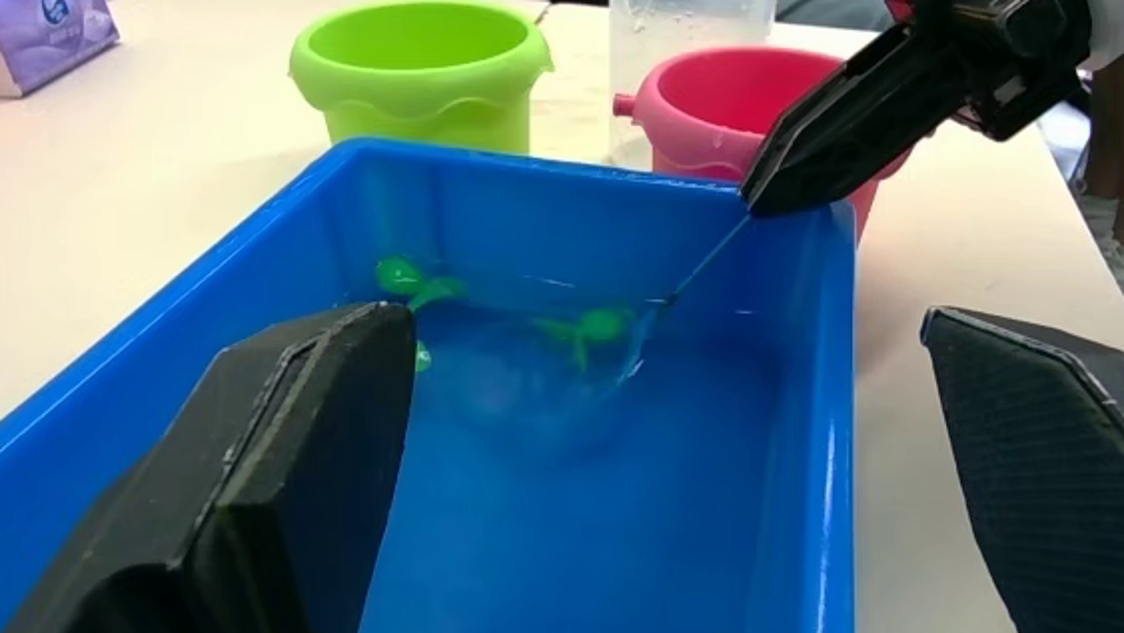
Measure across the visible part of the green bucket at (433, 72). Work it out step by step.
Physical span ≈ 10.7 cm
Edges: (291, 63), (534, 79)
Span in the image = √((534 - 291)² + (79 - 63)²) = 244 px
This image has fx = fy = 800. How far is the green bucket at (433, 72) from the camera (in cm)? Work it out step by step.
Distance = focal length · physical span / span in the image = 800 · 10.7 / 244 = 35.1 cm
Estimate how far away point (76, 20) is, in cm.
58.8
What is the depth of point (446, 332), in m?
0.33
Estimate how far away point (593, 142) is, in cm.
50.8
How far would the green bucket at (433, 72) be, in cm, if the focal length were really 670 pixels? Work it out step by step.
Distance = focal length · physical span / span in the image = 670 · 10.7 / 244 = 29.4 cm
